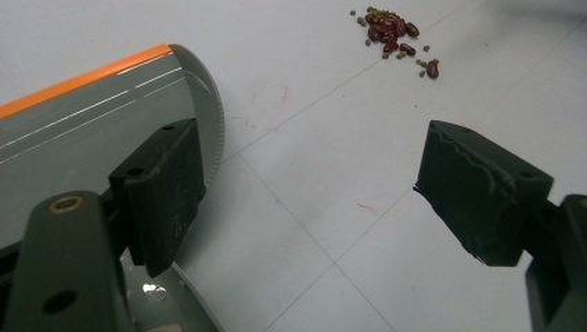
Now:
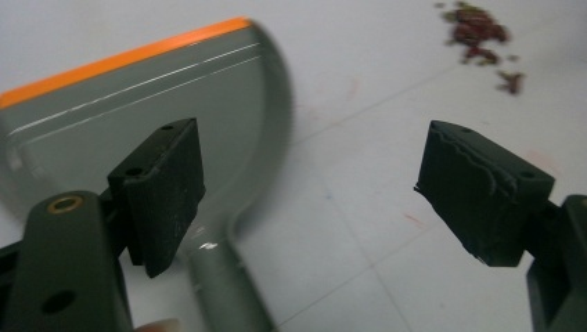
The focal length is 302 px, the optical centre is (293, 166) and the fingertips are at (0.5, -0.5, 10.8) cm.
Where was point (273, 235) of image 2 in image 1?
[223, 251]
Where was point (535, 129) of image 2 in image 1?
[459, 105]
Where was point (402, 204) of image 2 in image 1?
[352, 194]
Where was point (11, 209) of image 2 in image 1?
out of view
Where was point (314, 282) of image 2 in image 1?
[277, 293]
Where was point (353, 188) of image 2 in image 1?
[301, 188]
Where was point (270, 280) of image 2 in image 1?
[226, 299]
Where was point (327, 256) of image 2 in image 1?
[286, 262]
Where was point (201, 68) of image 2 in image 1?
[132, 93]
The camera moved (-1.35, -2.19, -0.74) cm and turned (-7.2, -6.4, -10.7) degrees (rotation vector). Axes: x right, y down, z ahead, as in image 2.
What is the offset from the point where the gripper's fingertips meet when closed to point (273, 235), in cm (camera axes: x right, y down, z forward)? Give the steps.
Same point in image 1: (223, 251)
Lens distortion: small
Without the rotation = (223, 251) rotated by (7.2, 6.4, 10.7) degrees = (249, 199)
Shift in y = 199 − 235 = -36 px
Pixels from centre = 199 − 166 = 33 px
Depth = (focal length × move down − pixels from centre × move ahead) ÷ shift = (302 × (-2.19) − 33 × (-0.74)) ÷ (-36) = (-661.38 − (-24.42)) ÷ (-36) = -636.96 ÷ (-36) = 17.7 cm
Right of the camera = (x − centre x) × depth ÷ focal length = (273 − 293) × 17.7 ÷ 302 = -1.2 cm
Down from the camera = (y − centre y) × depth ÷ focal length = (235 − 166) × 17.7 ÷ 302 = 4.0 cm
Offset = (right, down, depth) − fingertips = (-1.2, 4.0, 17.7) − (0.5, -0.5, 10.8) = (-1.7, 4.5, 6.9) cm
Between the fingers? no
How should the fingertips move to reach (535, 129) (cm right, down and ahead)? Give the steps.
Same point in image 1: (459, 105)
Lens distortion: small
Without the rotation = (459, 105) rotated by (7.2, 6.4, 10.7) degrees = (525, 97)
Shift in y = 97 − 129 = -32 px
Pixels from centre = 97 − 166 = -69 px
Depth = (focal length × move down − pixels from centre × move ahead) ÷ shift = (302 × (-2.19) − (-69) × (-0.74)) ÷ (-32) = (-661.38 − 51.06) ÷ (-32) = -712.44 ÷ (-32) = 22.3 cm
Right of the camera ≈ 18.1 cm
Down from the camera ≈ -2.8 cm
Offset = (right, down, depth) − fingertips = (18.1, -2.8, 22.3) − (0.5, -0.5, 10.8) = (17.6, -2.3, 11.5) cm
Between the fingers? no
